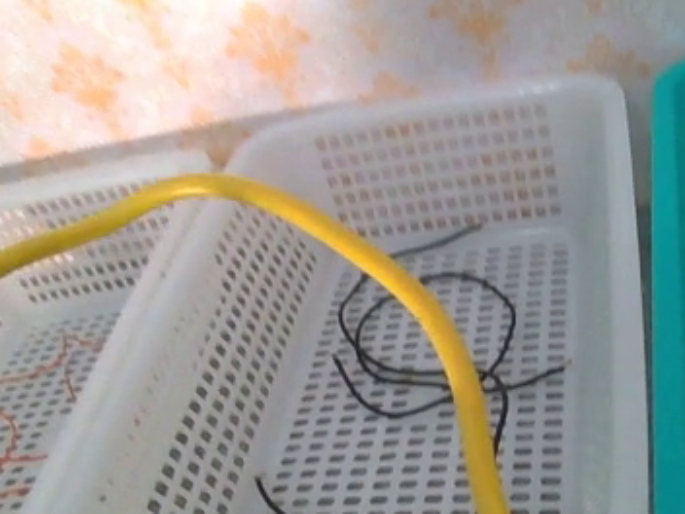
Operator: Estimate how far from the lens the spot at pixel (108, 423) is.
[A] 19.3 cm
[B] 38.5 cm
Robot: B
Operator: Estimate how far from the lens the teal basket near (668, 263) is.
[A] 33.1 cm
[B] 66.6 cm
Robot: A
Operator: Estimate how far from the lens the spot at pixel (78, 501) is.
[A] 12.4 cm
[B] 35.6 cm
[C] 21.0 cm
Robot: B
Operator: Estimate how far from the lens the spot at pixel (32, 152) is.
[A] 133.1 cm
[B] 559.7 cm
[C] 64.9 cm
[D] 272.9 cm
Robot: C
